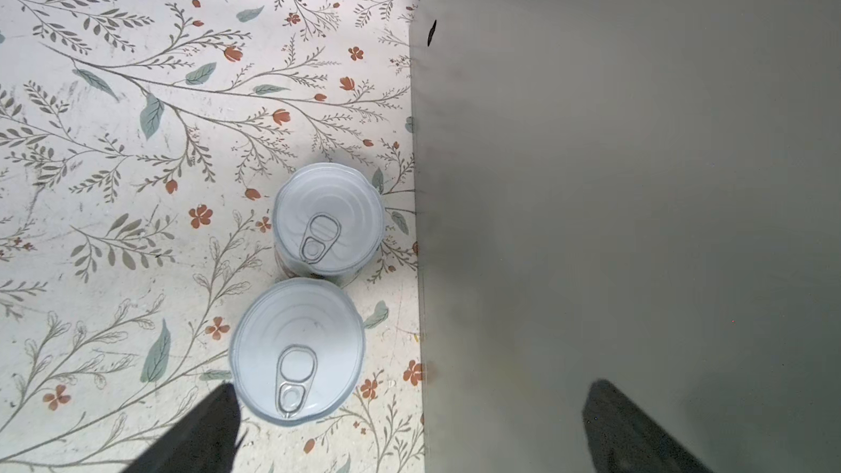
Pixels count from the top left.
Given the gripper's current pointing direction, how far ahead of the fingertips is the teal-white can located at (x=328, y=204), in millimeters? ~156 mm
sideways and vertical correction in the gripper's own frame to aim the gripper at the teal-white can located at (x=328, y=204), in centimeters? left by 5.4 cm, down by 2.6 cm
